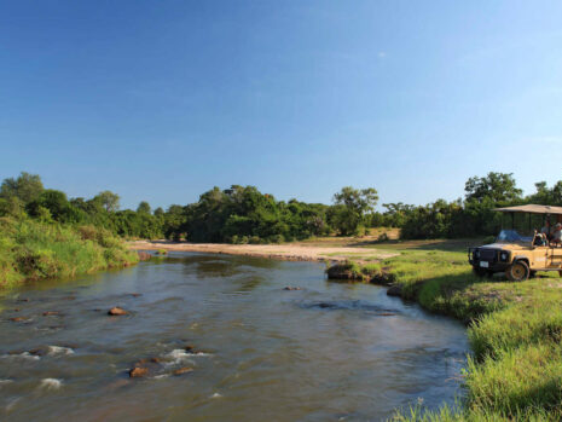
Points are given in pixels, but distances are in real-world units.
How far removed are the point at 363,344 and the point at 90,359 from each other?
20.5 ft

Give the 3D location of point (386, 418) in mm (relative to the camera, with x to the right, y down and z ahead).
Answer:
(1533, 3013, 5557)

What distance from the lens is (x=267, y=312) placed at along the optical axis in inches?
533

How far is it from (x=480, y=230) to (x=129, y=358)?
43.7 meters

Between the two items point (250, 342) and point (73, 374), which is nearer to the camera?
point (73, 374)

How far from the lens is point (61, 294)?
55.0ft

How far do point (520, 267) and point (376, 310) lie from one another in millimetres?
5163

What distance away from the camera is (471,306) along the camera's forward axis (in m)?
11.4

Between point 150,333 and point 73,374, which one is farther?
point 150,333

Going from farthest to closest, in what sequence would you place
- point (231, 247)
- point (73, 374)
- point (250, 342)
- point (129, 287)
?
1. point (231, 247)
2. point (129, 287)
3. point (250, 342)
4. point (73, 374)

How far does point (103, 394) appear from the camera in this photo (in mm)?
6788

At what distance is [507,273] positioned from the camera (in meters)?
13.0

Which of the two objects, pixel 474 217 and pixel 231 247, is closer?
pixel 474 217

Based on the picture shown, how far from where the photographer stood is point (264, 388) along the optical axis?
23.1 feet

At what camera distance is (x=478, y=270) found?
13986 mm

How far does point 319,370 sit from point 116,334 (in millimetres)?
5878

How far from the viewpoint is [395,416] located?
5442mm

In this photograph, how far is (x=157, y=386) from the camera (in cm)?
711

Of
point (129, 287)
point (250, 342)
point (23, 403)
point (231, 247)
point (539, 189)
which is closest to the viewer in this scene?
point (23, 403)

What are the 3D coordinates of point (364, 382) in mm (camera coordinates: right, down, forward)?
(1564, 3193, 7151)

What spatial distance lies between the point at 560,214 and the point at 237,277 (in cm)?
1701

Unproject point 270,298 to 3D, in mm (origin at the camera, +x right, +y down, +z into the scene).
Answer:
(-423, 3685, 16462)

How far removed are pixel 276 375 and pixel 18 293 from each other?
14.0 m
